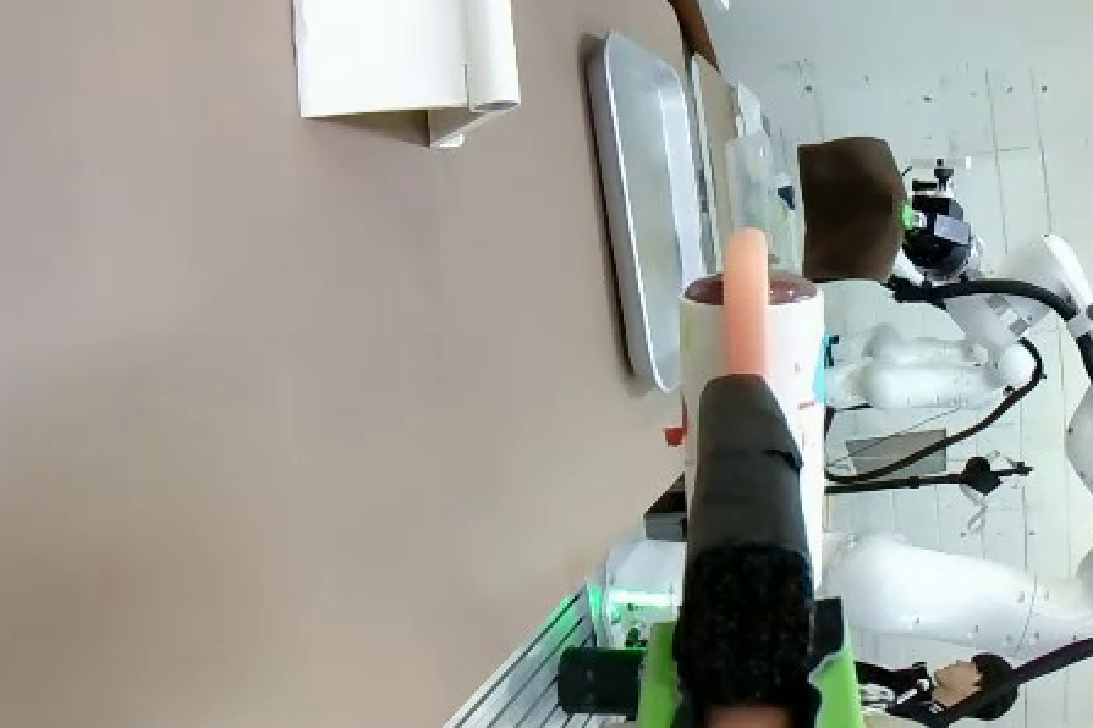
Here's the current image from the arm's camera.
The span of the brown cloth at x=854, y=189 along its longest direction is 6.1 inches.
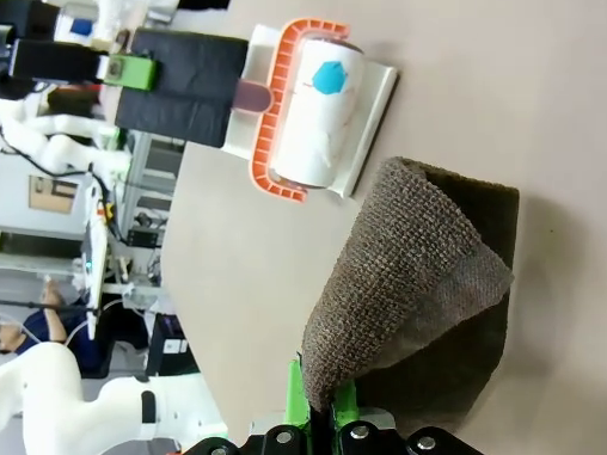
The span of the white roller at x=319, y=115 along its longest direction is 4.1 inches.
